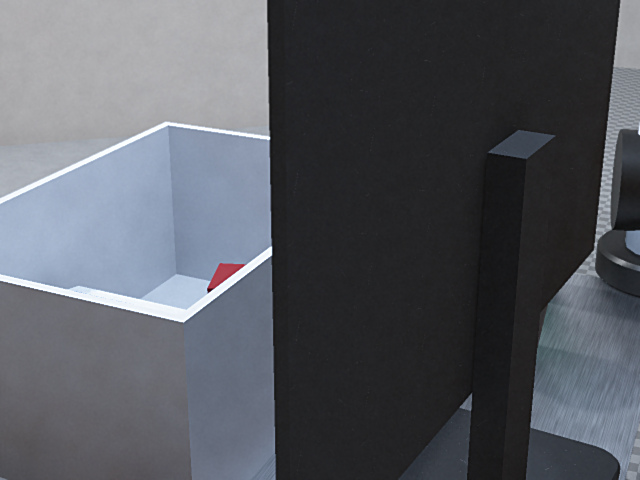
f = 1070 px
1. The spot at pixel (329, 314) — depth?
50.9 cm
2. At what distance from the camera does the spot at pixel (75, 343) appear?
73.4 cm
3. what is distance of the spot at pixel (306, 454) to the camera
51.6 cm
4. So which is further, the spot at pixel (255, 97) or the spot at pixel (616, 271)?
The spot at pixel (255, 97)
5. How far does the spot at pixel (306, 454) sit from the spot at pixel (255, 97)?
353.7 cm
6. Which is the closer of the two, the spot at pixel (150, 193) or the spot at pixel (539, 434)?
The spot at pixel (539, 434)
